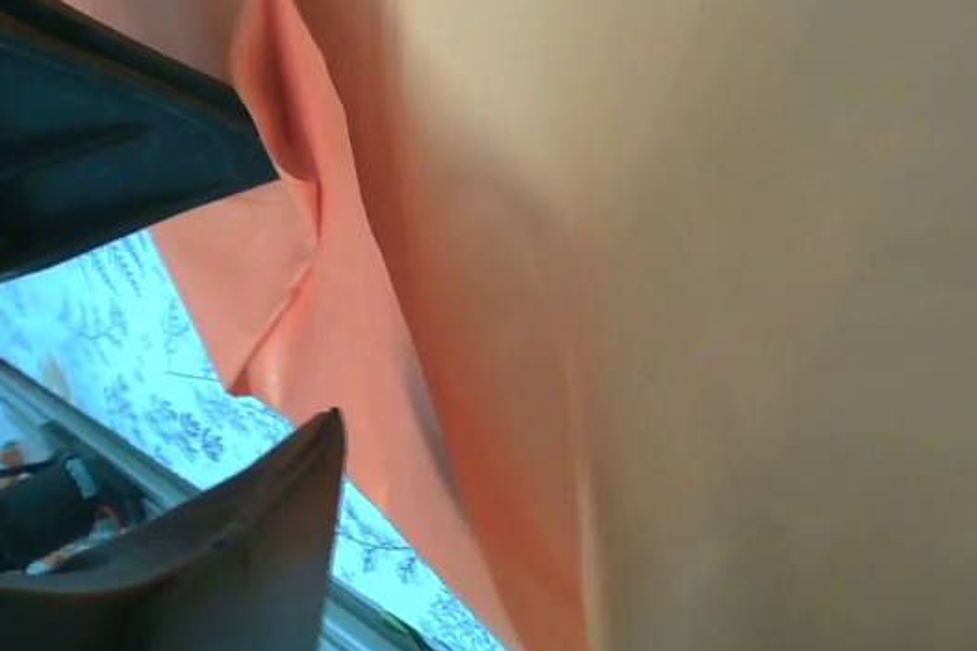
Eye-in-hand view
end effector lateral offset to the cloth @ 696,165 (millimetres; count right as positive):
+44
forward end effector travel left to the cloth @ 696,165 (millimetres):
27
